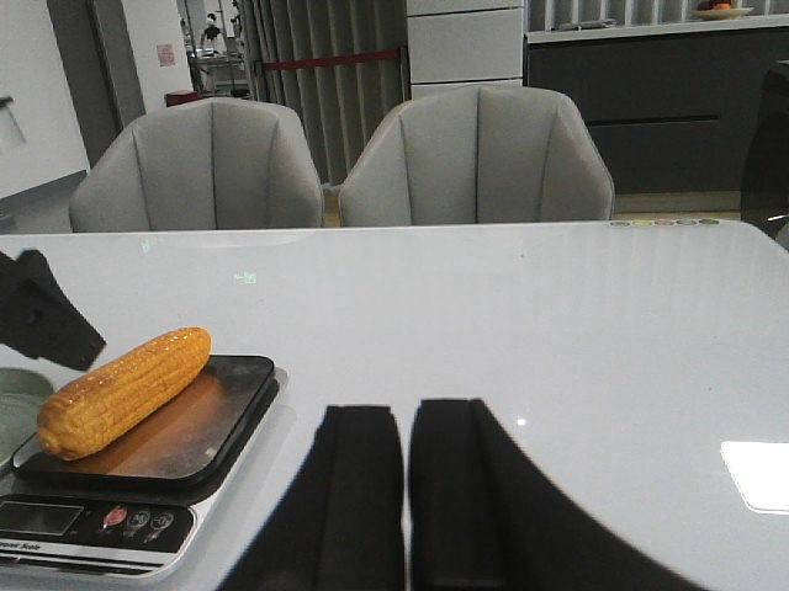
> If the image were rotated 180 degrees, which side would the corn be on, left or right?
Right
> Of the two upright gridlines in a rule-of-thirds overlay, which one, left or right, is more distant from the corn?
Right
